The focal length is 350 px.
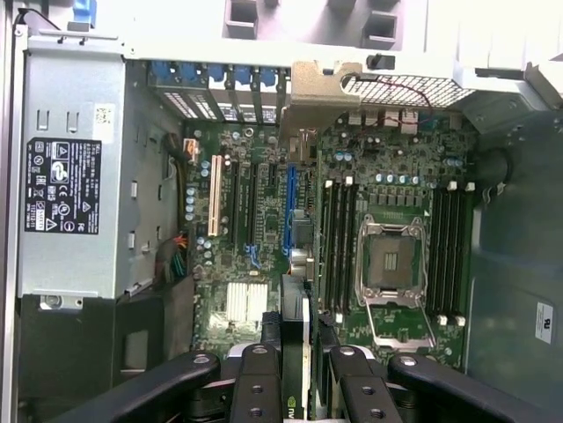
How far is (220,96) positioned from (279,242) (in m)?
0.167

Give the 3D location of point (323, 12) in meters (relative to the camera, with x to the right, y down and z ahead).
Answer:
(0.049, -0.233, 0.395)

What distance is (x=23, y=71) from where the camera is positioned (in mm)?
230

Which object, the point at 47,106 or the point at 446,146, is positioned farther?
the point at 446,146

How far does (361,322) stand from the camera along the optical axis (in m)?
0.386

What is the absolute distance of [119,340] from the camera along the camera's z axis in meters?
0.242

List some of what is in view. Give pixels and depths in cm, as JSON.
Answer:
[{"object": "green motherboard", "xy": [265, 292], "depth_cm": 38.0}, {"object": "square CPU socket", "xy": [387, 265], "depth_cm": 38.5}, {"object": "gpu", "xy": [296, 308], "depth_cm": 13.7}, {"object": "grey boxy power supply", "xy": [66, 203], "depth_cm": 23.4}]

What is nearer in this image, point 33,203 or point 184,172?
point 33,203

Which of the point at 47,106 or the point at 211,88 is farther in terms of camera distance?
the point at 211,88

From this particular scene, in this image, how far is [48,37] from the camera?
0.765ft

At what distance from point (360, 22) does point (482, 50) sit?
0.493 feet

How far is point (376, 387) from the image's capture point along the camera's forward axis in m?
0.083

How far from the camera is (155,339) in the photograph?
0.264 meters

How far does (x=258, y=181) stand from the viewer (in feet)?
1.249

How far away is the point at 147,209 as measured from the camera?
0.958 ft

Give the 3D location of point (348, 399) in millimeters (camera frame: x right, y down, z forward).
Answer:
(16, 42, 79)

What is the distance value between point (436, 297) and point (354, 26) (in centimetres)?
32.2

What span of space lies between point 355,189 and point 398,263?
0.317ft
